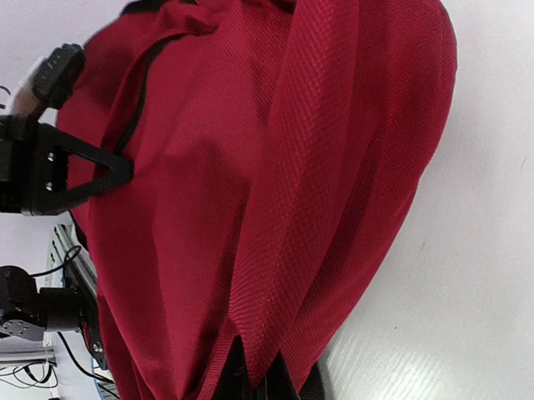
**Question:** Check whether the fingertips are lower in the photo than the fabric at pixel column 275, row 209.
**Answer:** yes

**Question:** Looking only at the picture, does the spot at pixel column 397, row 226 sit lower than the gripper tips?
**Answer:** no

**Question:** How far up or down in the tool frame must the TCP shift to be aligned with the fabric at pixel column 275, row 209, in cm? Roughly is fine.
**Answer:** 5 centimeters up

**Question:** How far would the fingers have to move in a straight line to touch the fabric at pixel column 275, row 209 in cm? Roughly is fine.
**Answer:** 5 centimeters

